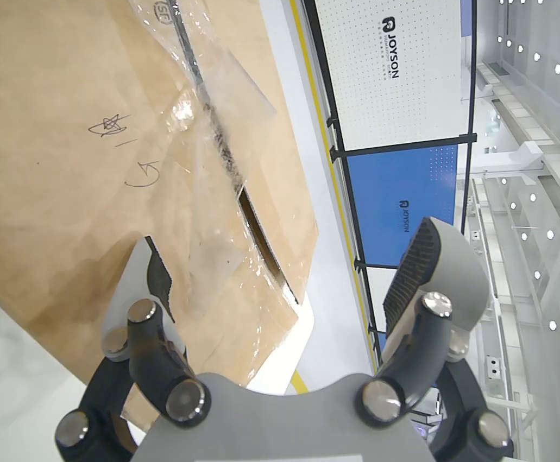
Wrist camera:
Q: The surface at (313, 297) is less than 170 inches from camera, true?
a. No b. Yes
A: b. Yes
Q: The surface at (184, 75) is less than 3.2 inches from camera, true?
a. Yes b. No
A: b. No
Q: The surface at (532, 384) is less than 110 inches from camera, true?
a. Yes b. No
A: b. No
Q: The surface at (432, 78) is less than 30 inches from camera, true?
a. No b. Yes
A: a. No
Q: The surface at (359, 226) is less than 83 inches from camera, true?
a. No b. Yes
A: a. No
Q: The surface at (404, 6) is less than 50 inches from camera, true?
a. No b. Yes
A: a. No
